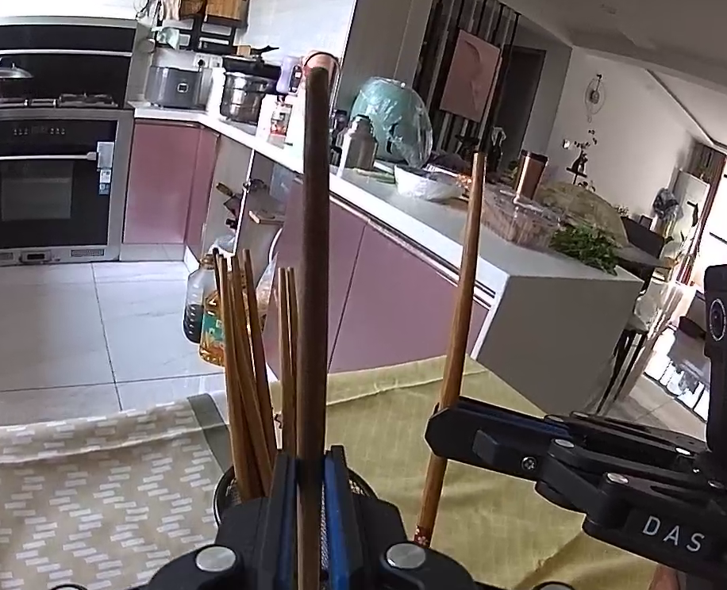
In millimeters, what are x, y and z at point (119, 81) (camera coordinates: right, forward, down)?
(-1246, 2183, -1170)

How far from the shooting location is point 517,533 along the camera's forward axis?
0.370 m

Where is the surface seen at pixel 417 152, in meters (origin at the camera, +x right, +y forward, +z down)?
(0.203, 1.743, -0.523)

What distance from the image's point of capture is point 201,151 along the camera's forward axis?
2.191 m

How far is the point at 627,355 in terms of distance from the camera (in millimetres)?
2250

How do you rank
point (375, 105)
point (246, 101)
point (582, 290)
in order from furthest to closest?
1. point (246, 101)
2. point (375, 105)
3. point (582, 290)

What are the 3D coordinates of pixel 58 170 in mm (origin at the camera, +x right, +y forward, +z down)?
(-1375, 1881, -611)

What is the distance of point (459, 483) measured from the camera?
0.415 metres

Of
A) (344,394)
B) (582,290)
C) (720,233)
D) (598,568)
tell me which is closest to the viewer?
(598,568)

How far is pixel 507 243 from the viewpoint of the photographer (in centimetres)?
100.2

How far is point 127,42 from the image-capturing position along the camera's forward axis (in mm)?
2135

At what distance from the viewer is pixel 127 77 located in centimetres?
221.2

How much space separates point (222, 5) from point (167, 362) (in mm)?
2050

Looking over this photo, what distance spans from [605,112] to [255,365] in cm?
545.9

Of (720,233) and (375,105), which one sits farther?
(720,233)

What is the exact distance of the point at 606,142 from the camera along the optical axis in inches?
187.28

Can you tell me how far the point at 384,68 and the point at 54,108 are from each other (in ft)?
4.748

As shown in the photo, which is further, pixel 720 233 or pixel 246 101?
pixel 720 233

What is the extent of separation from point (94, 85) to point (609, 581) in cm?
273.7

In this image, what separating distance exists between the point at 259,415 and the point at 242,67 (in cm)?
202.2

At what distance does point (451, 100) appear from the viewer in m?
3.592

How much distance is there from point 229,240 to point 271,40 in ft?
3.701

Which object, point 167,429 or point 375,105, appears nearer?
point 167,429
